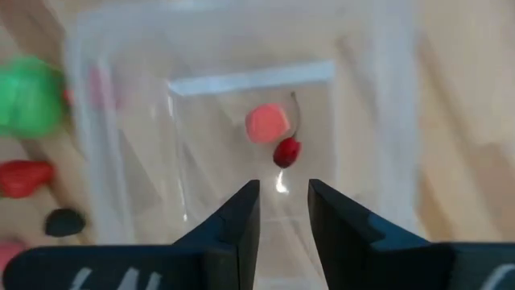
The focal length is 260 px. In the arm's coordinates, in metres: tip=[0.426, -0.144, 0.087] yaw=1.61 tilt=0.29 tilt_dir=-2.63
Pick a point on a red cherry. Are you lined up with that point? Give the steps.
Red cherry: pixel (286, 151)
Spot straight below the gripper: (291, 161)
Offset right in the image ≈ -0.004 m
Offset up in the image ≈ 0.007 m
Image right, in the arm's axes = (cos(yaw), sin(yaw)) = (cos(1.61), sin(1.61)) = (-0.039, 0.999)
Image up, in the arm's axes = (-sin(yaw), cos(yaw)) = (-0.999, -0.039)
Move = offset right × image right + offset up × image up = -0.004 × (-0.039, 0.999) + 0.007 × (-0.999, -0.039) = (-0.007, -0.004) m
Target = tip + move = (0.426, -0.144) + (-0.007, -0.004) = (0.419, -0.148) m
Distance to move = √((-0.007)² + (-0.004)²) = 0.008 m
Lined up (within 0.02 m)? 0.008 < 0.02, so yes
